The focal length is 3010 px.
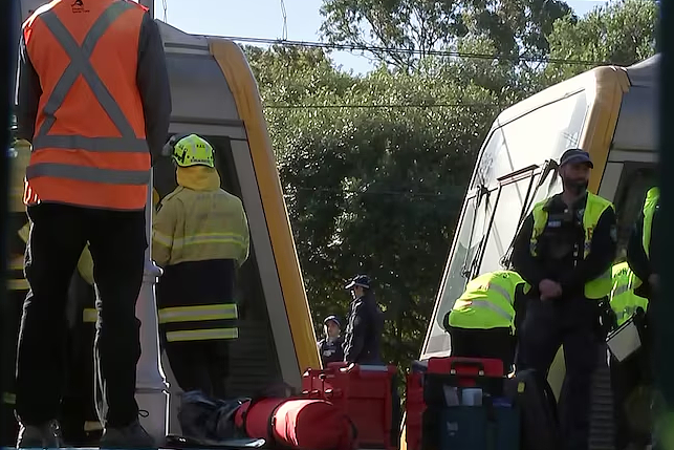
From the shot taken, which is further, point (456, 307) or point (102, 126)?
point (456, 307)

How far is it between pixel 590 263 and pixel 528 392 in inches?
26.1

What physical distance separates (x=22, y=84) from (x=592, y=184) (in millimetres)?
9448

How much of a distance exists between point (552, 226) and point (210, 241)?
1.64m

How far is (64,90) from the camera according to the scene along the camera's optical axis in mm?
9037

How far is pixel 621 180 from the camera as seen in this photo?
61.1ft

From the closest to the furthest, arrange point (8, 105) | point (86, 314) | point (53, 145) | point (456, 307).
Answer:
point (8, 105) → point (53, 145) → point (86, 314) → point (456, 307)

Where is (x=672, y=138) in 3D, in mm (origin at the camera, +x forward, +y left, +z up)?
(1675, -187, 48)

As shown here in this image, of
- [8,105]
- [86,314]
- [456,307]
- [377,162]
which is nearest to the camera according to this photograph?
[8,105]

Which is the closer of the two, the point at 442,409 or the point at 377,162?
the point at 442,409

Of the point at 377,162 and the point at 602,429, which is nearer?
the point at 602,429

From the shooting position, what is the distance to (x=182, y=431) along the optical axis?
1372 centimetres

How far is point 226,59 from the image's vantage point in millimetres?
18813

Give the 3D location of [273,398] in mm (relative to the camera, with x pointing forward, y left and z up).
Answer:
(13932, 296, -801)

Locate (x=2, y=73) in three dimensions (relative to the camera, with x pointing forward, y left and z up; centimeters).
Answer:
(165, 18, 8)

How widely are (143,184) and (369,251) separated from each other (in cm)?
5818

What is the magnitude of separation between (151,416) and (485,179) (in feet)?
34.3

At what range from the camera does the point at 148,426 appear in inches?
490

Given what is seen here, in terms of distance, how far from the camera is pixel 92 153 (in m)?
9.01

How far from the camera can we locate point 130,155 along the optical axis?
9.08 meters

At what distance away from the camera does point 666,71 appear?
1.70 m

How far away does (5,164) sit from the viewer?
1678 millimetres

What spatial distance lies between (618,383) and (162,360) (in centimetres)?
316
